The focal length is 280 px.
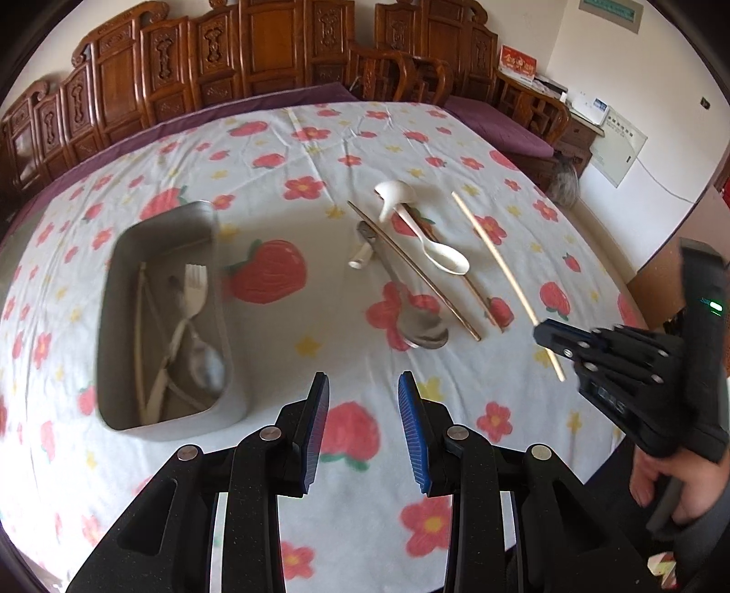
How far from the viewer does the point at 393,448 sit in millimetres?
189

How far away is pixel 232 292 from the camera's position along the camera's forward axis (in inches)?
9.52

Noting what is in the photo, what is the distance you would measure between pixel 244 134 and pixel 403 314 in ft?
1.48

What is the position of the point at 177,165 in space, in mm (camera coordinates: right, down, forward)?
(-322, -250, 355)

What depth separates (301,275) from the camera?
25.9cm

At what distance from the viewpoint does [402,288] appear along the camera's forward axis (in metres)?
0.26

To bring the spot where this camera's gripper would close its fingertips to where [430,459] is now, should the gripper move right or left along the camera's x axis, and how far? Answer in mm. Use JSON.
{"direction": "right", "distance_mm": 19}

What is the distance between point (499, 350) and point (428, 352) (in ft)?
0.24

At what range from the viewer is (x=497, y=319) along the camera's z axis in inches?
10.14

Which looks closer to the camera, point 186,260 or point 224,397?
point 224,397

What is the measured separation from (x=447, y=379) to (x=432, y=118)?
1.944 ft

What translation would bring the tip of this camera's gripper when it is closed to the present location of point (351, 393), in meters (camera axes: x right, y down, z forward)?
(-0.010, 0.028, 0.078)

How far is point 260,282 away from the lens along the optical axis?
25.1cm

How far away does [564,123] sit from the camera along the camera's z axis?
0.77m

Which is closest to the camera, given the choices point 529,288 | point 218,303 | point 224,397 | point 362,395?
point 224,397

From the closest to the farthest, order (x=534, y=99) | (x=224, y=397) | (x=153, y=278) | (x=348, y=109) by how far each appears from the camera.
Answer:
(x=224, y=397) < (x=153, y=278) < (x=348, y=109) < (x=534, y=99)

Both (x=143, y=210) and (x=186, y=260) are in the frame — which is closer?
(x=186, y=260)

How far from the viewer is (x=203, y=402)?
18.6 cm

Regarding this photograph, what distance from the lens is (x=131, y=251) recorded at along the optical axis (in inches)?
8.55

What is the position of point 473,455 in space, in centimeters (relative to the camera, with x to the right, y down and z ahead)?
(3.0, 4.0, 6.7)

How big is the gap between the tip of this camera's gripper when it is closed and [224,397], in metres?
0.09

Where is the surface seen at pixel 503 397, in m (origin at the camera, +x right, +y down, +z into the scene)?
(0.122, 0.076, 0.216)

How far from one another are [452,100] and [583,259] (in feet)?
3.40

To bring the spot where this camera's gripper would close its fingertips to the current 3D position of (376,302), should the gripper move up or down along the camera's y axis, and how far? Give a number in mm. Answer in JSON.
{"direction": "up", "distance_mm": 42}

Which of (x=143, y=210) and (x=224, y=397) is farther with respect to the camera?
(x=143, y=210)

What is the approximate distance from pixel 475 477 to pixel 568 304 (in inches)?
12.54

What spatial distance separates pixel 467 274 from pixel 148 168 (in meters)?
0.56
